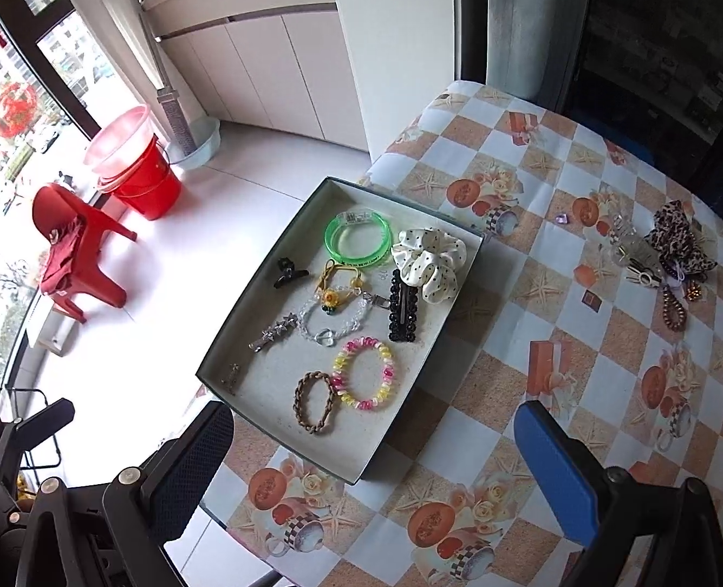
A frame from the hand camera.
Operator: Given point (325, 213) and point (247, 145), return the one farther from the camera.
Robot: point (247, 145)
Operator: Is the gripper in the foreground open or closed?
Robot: It is open.
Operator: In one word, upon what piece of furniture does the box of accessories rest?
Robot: Table
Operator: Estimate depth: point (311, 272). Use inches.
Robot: 15.4 inches
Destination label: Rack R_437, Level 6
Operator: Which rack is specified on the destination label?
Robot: Rack R_437
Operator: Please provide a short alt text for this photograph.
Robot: A shallow box of bracelets and hair accessories rests in front of a robotic gripper.
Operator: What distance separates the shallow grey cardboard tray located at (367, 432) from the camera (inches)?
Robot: 12.4 inches
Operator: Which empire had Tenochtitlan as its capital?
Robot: The Aztec Empire
